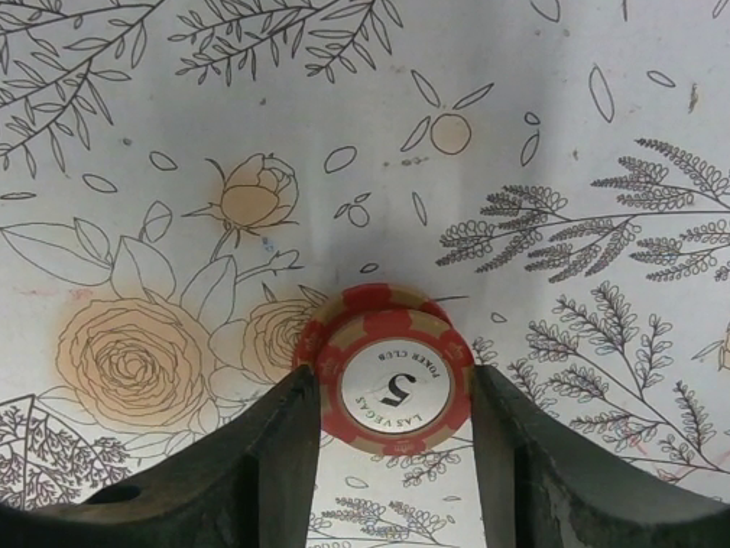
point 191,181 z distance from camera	0.146 m
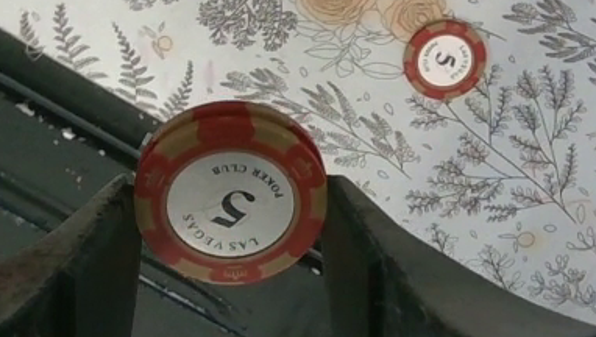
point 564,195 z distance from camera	0.371 m
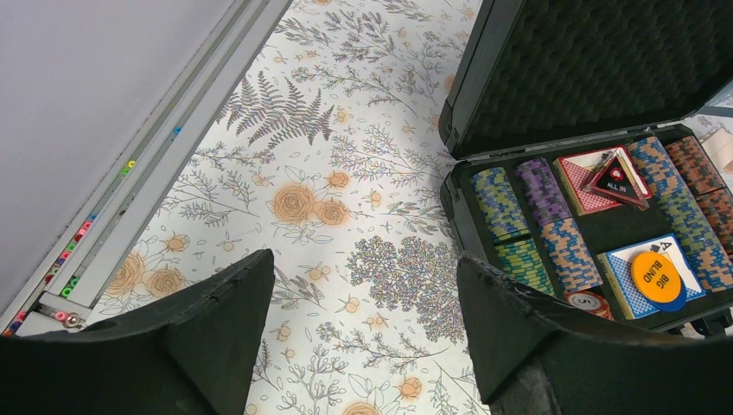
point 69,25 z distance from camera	0.300 m
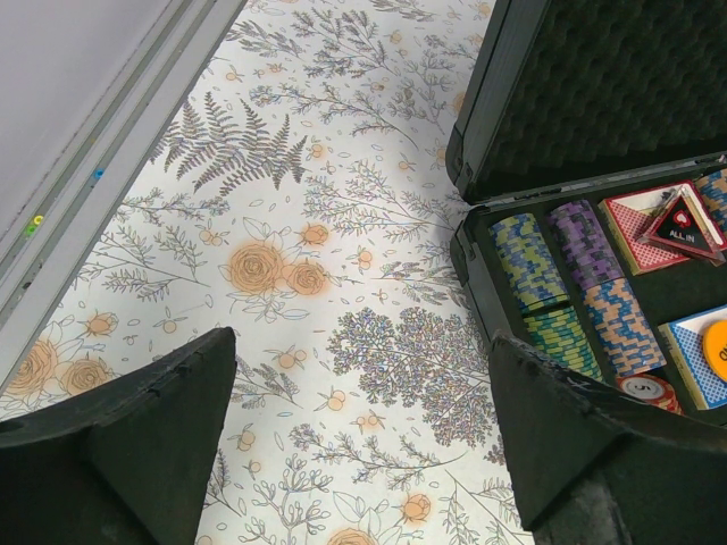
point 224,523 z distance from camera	0.319 m
